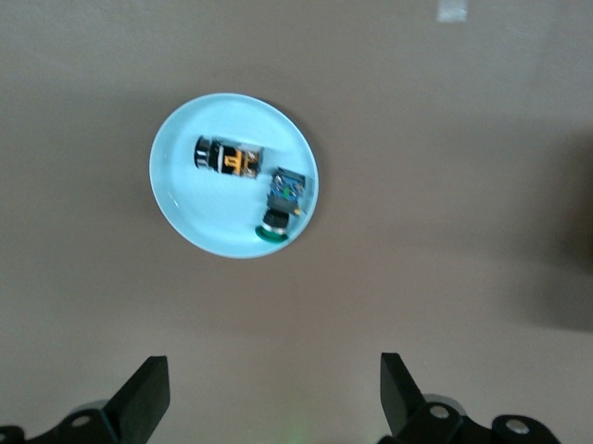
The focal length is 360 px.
Lateral shift needed to align the end effector with the blue plate near (185, 208)?
a) left by 12 centimetres b) right by 12 centimetres
a)
Forward distance along the gripper's axis, fingertips to the blue plate near (185, 208)?
a) 12 centimetres b) 58 centimetres c) 27 centimetres
c)
In the wrist-mounted camera's picture, how far above or below the tool's aim does the blue plate near (185, 208) appear?
a) down by 6 centimetres b) up by 6 centimetres
b)
